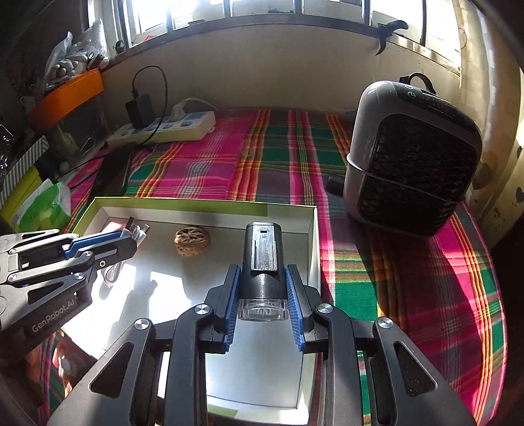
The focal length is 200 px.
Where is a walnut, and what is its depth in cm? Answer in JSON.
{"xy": [192, 240], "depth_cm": 15.1}
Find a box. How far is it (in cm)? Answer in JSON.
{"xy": [262, 380], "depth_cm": 10.3}
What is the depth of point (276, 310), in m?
0.100
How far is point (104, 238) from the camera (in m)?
0.126
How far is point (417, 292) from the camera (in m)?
0.130
